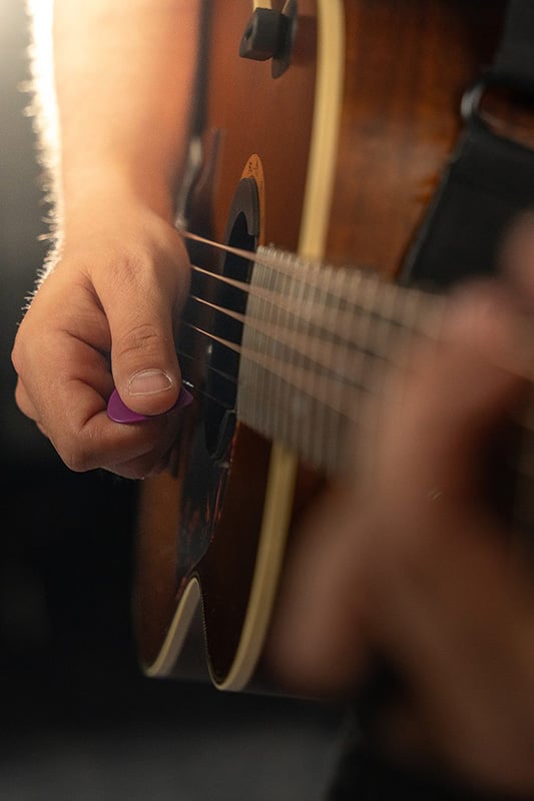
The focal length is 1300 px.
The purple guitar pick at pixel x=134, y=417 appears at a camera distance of 39.3 cm.
